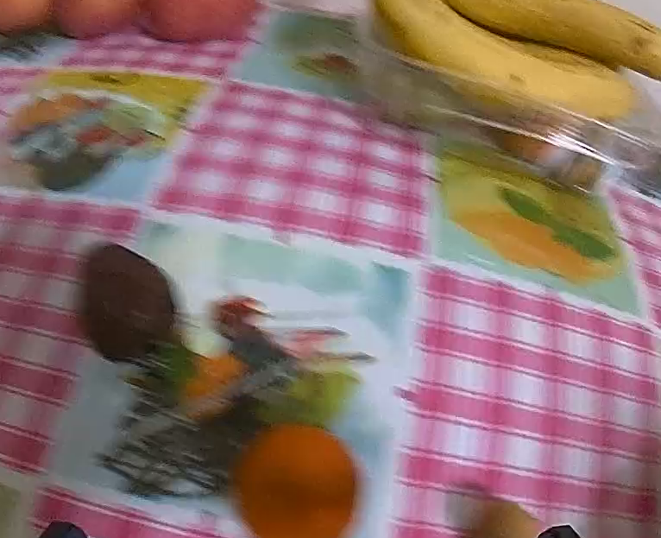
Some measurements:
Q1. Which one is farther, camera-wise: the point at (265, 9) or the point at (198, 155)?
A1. the point at (265, 9)

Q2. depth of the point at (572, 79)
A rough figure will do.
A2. ~0.25 meters

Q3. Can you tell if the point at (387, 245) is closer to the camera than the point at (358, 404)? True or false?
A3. false

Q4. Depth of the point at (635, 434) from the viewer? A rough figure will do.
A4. ~0.19 meters

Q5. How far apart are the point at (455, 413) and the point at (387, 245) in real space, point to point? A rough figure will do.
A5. ~0.08 meters

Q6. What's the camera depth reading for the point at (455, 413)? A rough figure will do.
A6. ~0.19 meters

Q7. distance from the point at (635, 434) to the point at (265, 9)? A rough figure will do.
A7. ~0.38 meters

